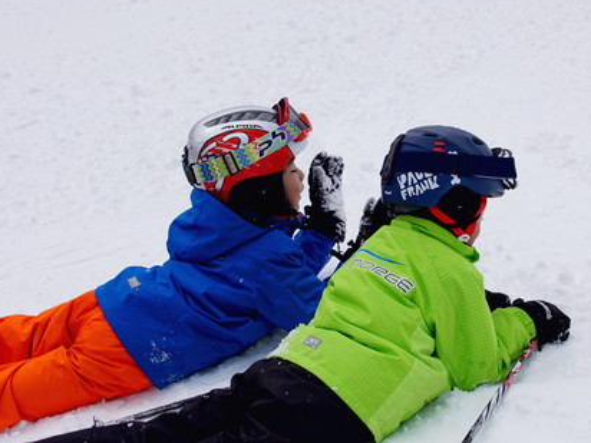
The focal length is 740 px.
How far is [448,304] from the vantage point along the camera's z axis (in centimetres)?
293

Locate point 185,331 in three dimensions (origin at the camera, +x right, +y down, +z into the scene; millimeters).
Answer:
(-502, 507, 3529)

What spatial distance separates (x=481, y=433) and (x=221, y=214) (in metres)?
1.60

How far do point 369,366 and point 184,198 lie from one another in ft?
12.3

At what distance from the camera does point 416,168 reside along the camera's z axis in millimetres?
3125

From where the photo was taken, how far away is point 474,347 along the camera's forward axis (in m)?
2.92

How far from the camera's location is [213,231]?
3634mm

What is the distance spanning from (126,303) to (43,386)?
49 centimetres

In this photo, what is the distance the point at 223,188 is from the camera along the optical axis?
371 cm

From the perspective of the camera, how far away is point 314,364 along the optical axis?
2.77m

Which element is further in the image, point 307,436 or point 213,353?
point 213,353

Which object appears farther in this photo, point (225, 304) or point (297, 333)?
point (225, 304)

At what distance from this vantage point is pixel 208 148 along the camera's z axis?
3.67 metres

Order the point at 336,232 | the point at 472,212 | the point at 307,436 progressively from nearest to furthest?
the point at 307,436, the point at 472,212, the point at 336,232

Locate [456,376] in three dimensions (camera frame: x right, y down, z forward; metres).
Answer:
(0.65, 0.62, 2.97)

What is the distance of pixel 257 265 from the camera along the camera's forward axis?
356 centimetres

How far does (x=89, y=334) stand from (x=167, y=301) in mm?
377

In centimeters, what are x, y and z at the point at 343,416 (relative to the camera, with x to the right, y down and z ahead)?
(17, 69, 266)

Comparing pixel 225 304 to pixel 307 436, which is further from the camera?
pixel 225 304

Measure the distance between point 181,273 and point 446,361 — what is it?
137cm

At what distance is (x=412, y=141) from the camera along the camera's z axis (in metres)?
3.18

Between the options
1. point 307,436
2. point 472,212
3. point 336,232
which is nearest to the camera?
point 307,436

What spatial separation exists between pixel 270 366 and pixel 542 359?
1238 millimetres
